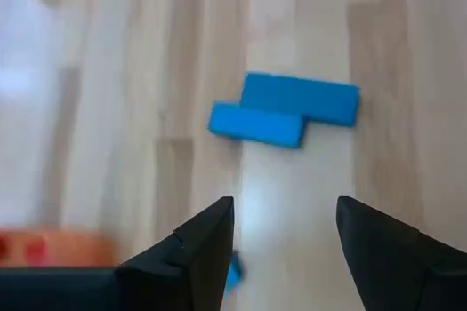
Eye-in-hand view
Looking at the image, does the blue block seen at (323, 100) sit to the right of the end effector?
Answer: Yep
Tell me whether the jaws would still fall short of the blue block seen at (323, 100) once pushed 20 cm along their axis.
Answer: Nope
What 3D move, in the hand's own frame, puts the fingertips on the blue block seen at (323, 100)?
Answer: 3.9 cm right, 2.5 cm up and 12.4 cm forward
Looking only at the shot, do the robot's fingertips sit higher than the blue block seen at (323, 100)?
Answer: Nope
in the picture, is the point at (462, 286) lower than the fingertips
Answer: Yep
